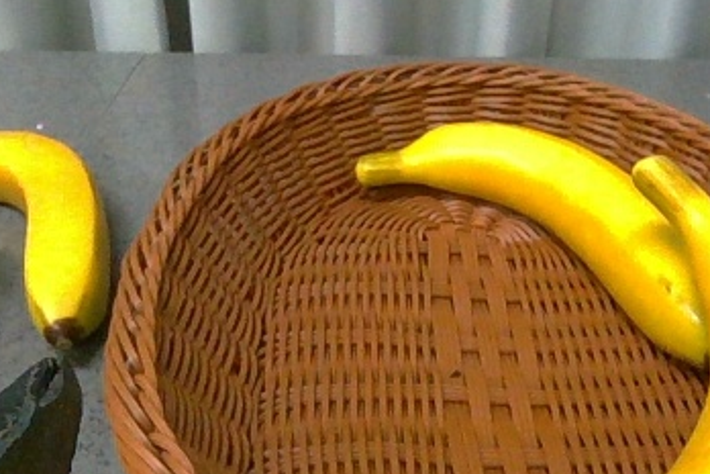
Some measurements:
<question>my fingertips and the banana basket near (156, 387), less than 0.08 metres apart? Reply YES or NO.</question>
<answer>NO</answer>
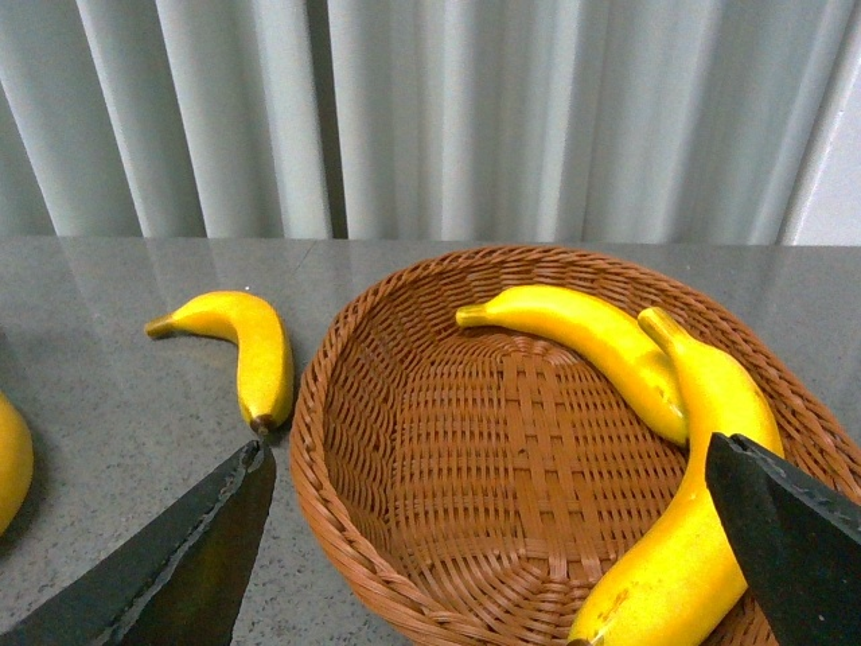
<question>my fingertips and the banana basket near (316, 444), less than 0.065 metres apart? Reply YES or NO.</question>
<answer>NO</answer>
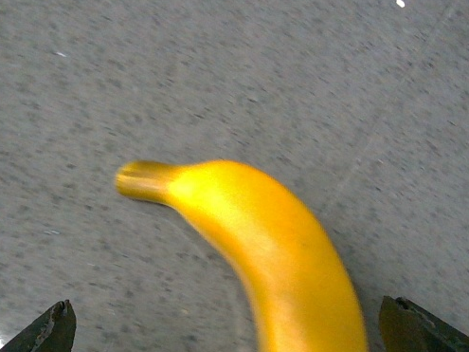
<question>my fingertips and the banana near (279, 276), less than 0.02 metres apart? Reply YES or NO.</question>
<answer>NO</answer>
